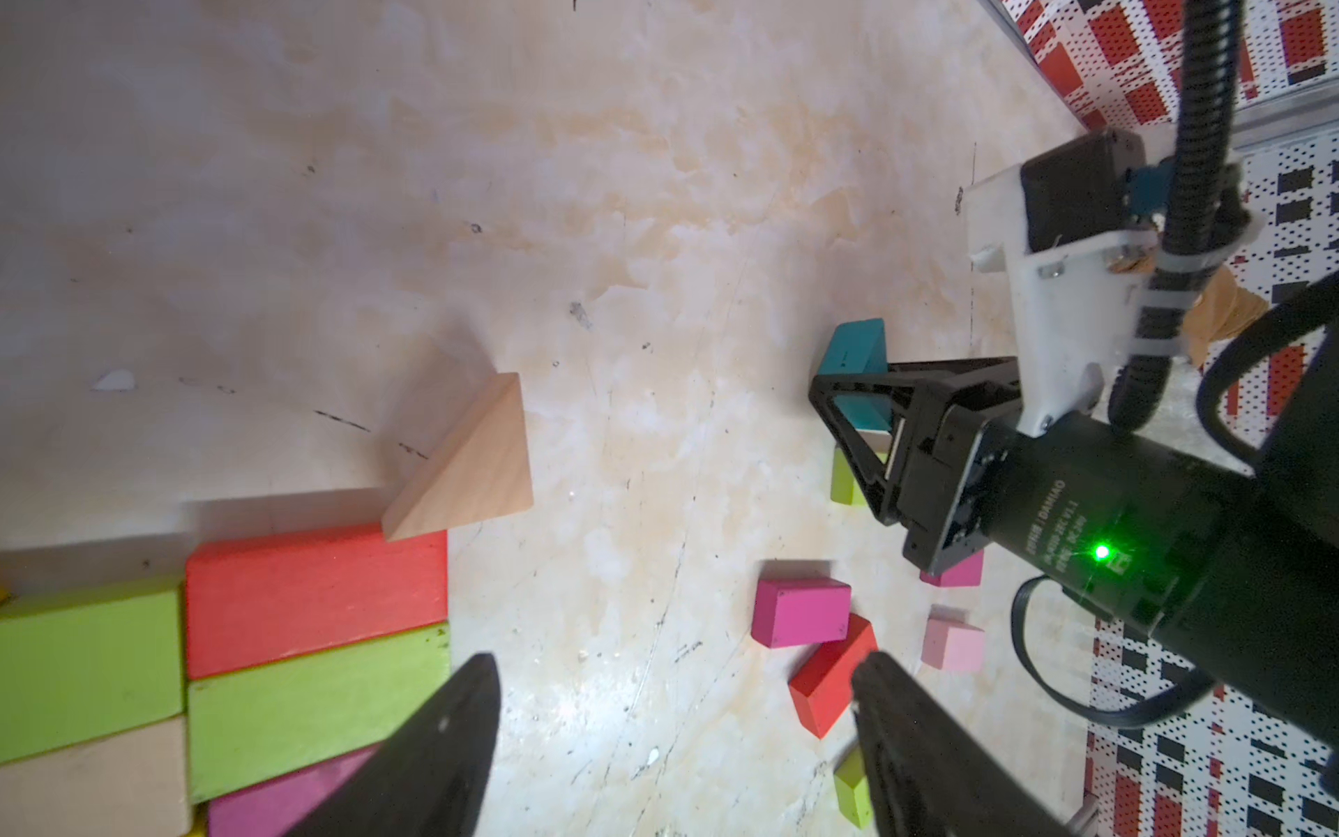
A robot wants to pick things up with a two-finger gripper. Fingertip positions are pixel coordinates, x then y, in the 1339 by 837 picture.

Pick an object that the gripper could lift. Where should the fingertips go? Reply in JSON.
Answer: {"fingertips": [[791, 657], [803, 557]]}

